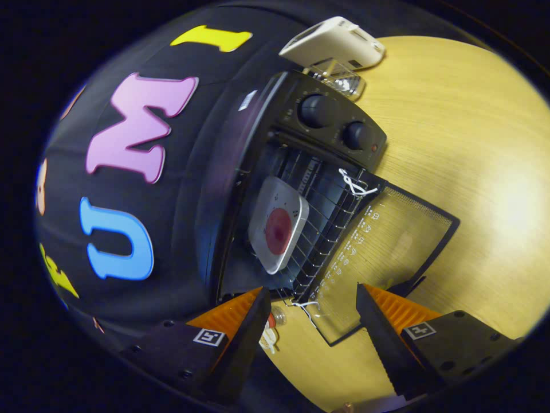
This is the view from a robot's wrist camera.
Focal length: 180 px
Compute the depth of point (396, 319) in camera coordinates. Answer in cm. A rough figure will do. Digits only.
7
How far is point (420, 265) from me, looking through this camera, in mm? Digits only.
164
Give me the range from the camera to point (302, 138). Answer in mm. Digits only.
154
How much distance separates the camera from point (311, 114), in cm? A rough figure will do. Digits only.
14
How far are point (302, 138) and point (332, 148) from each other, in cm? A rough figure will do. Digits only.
4
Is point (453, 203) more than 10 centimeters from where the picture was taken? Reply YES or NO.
YES.
